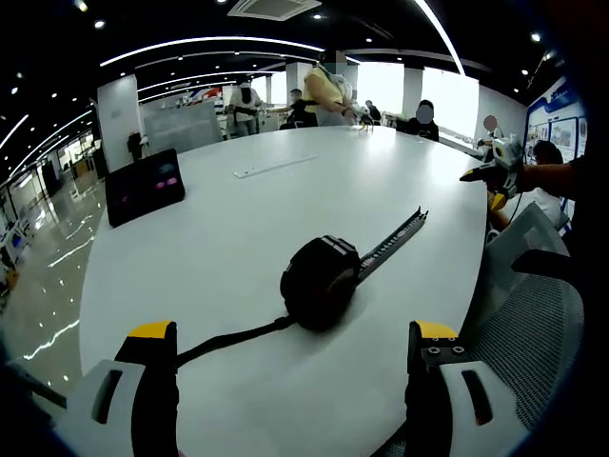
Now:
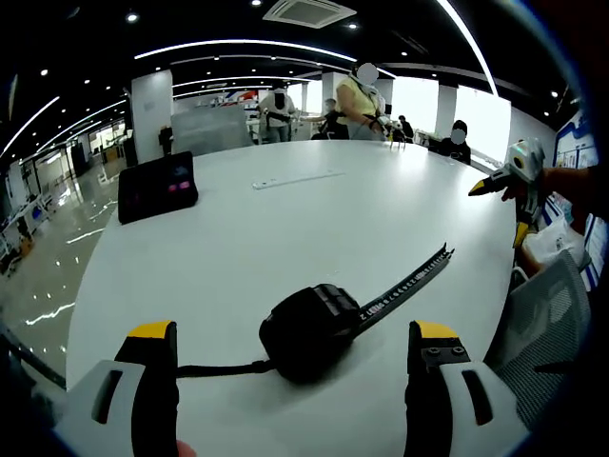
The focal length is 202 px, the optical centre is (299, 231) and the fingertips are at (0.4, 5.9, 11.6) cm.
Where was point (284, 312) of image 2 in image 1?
[301, 260]
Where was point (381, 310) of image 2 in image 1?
[373, 262]
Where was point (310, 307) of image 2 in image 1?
[322, 251]
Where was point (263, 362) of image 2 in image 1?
[284, 318]
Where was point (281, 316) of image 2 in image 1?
[299, 263]
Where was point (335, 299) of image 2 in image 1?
[339, 244]
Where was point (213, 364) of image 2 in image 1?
[238, 330]
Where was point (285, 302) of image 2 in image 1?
[300, 251]
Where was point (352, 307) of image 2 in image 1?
[353, 249]
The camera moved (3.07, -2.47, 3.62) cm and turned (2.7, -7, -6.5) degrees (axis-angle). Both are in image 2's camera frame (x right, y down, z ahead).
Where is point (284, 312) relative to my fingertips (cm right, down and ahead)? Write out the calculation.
Match in image 1: (301, 260)
Lens distortion: too large to triangulate
Estimated depth ≈ 13.6 cm
Right of the camera ≈ -1.1 cm
Down from the camera ≈ 5.8 cm
From the fingertips = (right, down, depth) − fingertips = (-1.1, 5.8, 13.6) − (0.4, 5.9, 11.6) = (-1.5, -0.1, 2.0) cm
Between the fingers? no
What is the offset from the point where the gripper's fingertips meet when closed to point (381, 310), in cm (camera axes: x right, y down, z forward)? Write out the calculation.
Match in image 1: (373, 262)
Lens distortion: too large to triangulate
Estimated depth ≈ 21.1 cm
Right of the camera ≈ 9.6 cm
Down from the camera ≈ 9.3 cm
From the fingertips = (right, down, depth) − fingertips = (9.6, 9.3, 21.1) − (0.4, 5.9, 11.6) = (9.2, 3.4, 9.5) cm
Between the fingers? no
